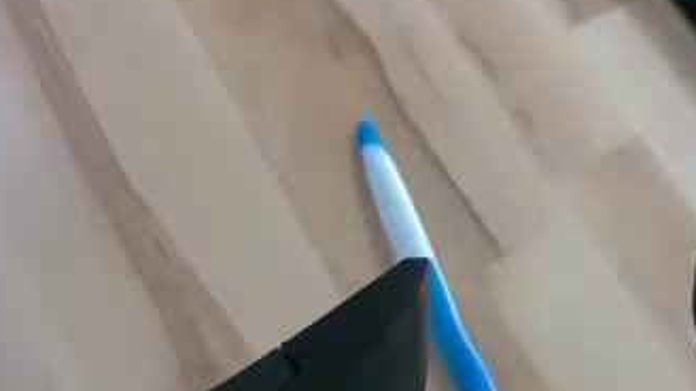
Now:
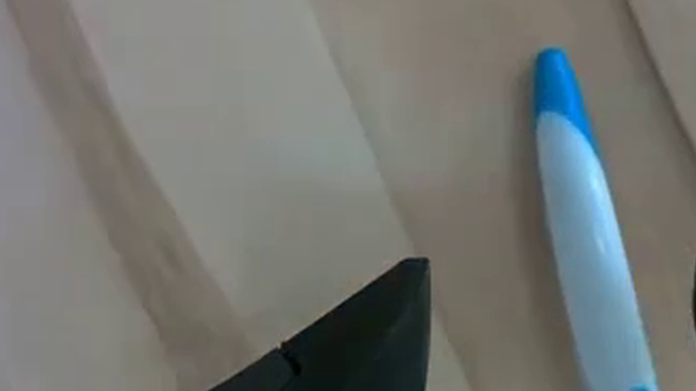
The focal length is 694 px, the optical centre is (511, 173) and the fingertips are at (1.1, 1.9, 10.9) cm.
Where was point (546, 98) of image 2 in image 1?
[366, 139]
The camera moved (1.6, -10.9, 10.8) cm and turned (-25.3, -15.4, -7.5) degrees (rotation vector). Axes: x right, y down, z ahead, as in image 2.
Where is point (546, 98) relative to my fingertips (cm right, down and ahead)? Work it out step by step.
Match in image 1: (366, 139)
Lens distortion: small
Without the rotation = (366, 139) rotated by (25.3, 15.4, 7.5) degrees = (579, -203)
Disparity in y = -203 - 98 = -301 px
Pixels from centre = -203 - 173 = -376 px
Depth = (focal length · move down - pixels from centre · move ahead) / disparity = (694 · (-10.9) - (-376) · 10.8) / (-301) = (-7564.6 - (-4060.8)) / (-301) = -3503.8 / (-301) = 11.6 cm
Right of the camera = (x - centre x) · depth / focal length = (546 - 511) · 11.6 / 694 = 0.6 cm
Down from the camera = (y - centre y) · depth / focal length = (98 - 173) · 11.6 / 694 = -1.3 cm
Offset = (right, down, depth) - fingertips = (0.6, -1.3, 11.6) - (1.1, 1.9, 10.9) = (-0.5, -3.2, 0.7) cm
Is that point where the fingertips would close? no
